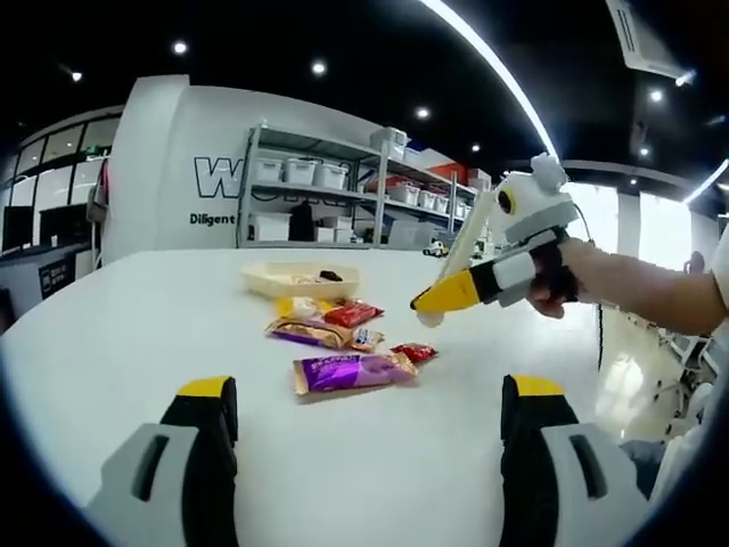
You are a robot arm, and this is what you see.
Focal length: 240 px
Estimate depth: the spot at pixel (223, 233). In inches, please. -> 88.9 inches or so.
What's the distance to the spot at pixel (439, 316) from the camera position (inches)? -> Close to 7.3 inches.
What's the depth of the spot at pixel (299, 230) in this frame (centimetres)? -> I'd say 260.4 centimetres.
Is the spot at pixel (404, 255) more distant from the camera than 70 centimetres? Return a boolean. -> true
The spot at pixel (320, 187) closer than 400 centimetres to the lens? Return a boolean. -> true
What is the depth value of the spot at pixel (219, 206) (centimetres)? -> That's 216.4 centimetres.
